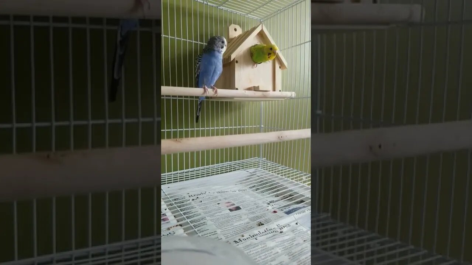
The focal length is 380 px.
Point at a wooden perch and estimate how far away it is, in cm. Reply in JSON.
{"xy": [230, 141], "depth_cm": 62.8}
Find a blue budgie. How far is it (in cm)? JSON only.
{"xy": [209, 67], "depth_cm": 78.7}
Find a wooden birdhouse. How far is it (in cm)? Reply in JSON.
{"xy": [245, 65], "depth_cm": 81.4}
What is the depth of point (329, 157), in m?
0.27
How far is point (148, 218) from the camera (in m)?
0.26
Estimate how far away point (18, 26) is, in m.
0.24
